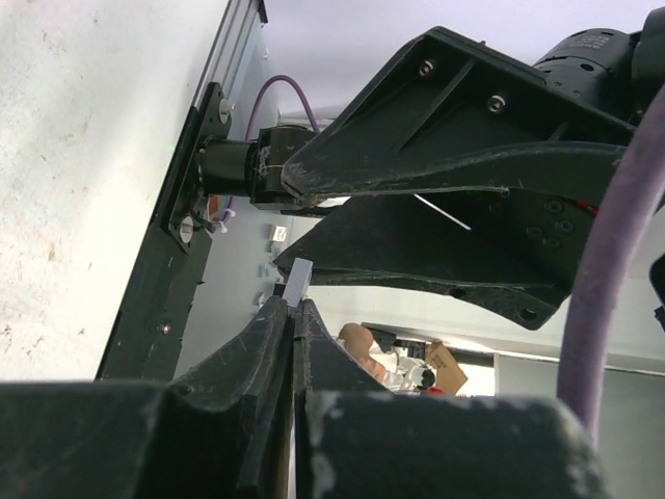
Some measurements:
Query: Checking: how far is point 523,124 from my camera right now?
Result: Roughly 6.3 in.
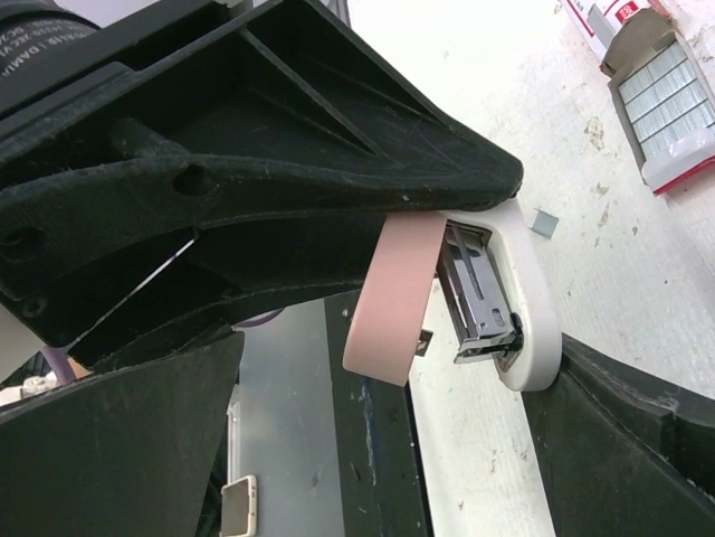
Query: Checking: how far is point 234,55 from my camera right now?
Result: Roughly 4.8 in.
